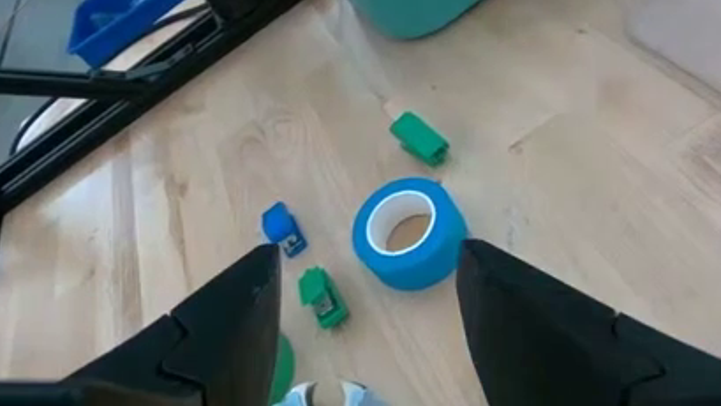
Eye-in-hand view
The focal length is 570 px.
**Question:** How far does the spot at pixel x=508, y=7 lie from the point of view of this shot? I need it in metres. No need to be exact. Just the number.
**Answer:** 0.43

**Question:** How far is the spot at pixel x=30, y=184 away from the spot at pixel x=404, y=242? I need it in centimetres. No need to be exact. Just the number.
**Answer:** 47

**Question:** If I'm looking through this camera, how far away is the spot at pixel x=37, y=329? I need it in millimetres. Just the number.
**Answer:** 471

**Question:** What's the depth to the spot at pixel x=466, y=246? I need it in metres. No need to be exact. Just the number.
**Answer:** 0.11

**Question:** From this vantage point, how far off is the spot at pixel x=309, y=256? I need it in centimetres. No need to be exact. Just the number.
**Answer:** 38

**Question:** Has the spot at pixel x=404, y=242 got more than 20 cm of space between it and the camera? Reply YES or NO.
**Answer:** YES

